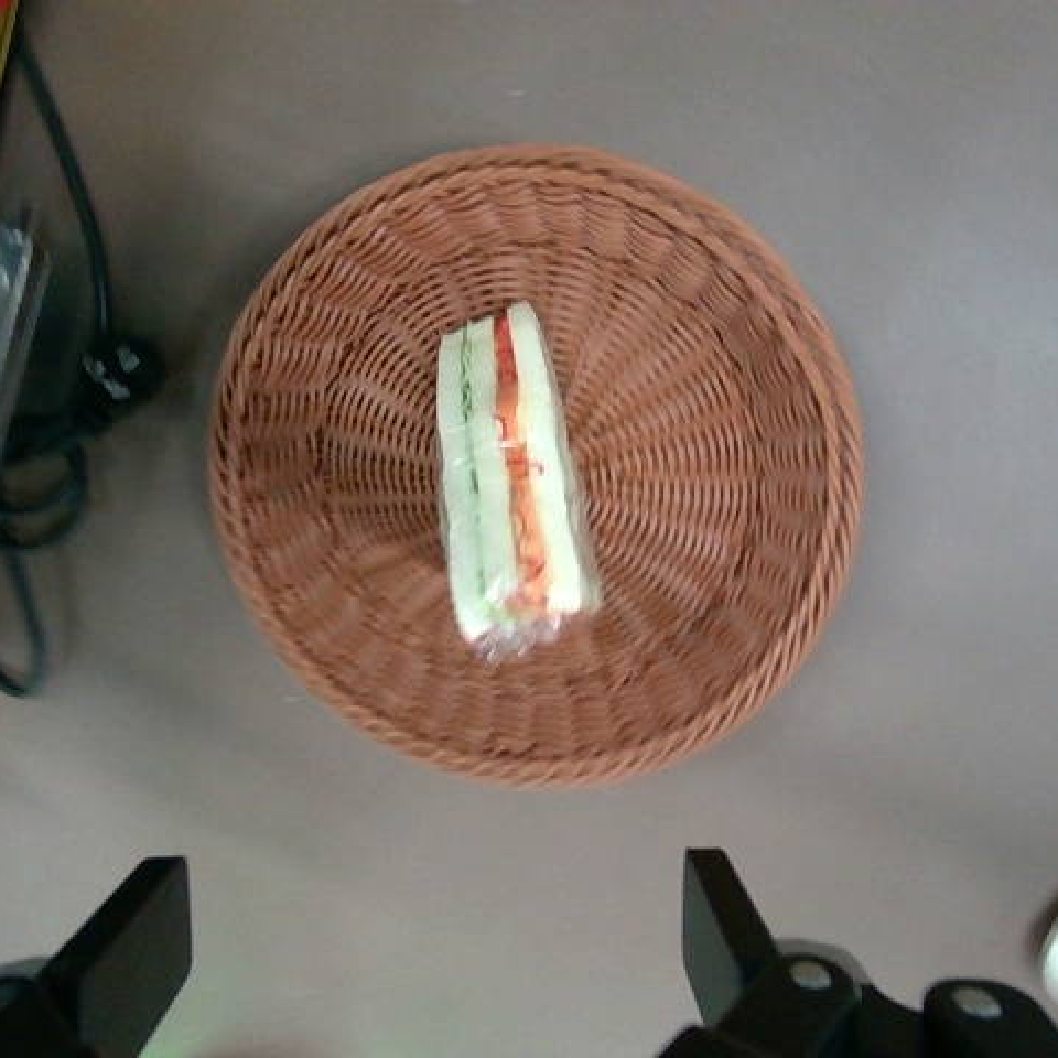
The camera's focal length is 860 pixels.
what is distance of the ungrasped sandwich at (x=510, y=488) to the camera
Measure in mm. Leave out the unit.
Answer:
334
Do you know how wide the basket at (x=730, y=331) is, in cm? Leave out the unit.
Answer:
28.8
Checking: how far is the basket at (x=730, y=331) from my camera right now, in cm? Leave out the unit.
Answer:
38.3
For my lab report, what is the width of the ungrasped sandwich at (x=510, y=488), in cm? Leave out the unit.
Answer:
5.3
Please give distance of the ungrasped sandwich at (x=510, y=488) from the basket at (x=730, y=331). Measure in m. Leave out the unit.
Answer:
0.130
